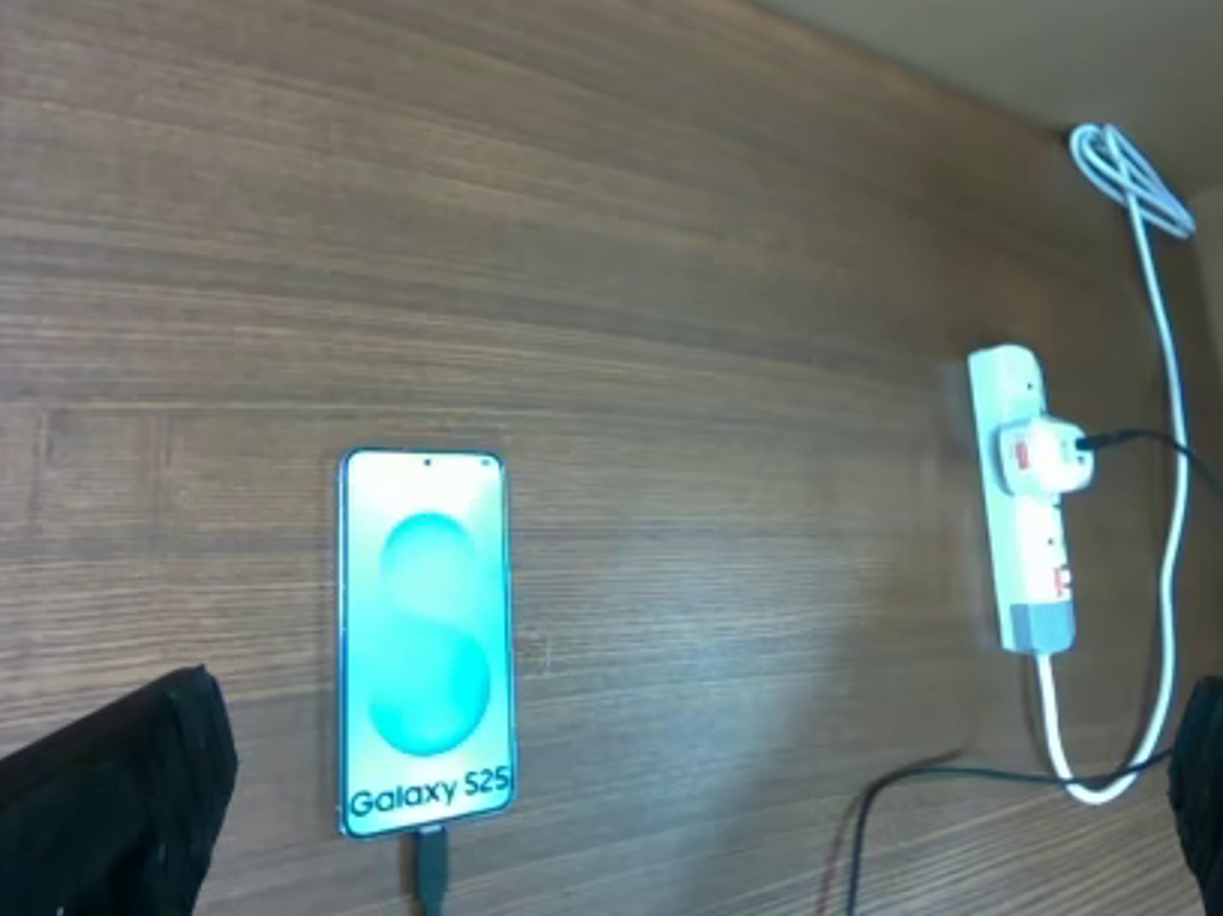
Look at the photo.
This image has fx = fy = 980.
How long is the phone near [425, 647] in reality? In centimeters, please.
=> 14.3 centimeters.
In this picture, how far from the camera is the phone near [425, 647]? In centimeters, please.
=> 38.4 centimeters.
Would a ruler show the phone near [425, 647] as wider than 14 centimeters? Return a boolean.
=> False
